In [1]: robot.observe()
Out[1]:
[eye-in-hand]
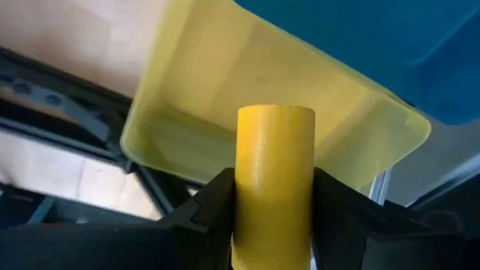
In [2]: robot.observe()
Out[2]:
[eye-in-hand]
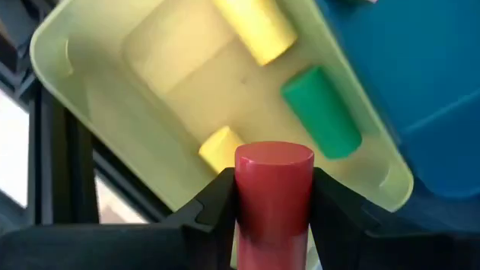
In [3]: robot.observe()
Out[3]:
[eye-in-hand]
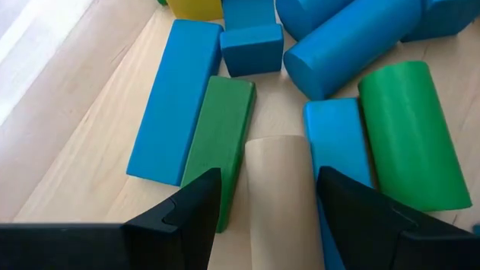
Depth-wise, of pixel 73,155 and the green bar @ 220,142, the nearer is the green bar @ 220,142.
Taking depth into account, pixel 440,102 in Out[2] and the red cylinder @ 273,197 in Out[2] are 17 cm apart.
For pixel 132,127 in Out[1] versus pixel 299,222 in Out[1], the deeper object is pixel 132,127 in Out[1].
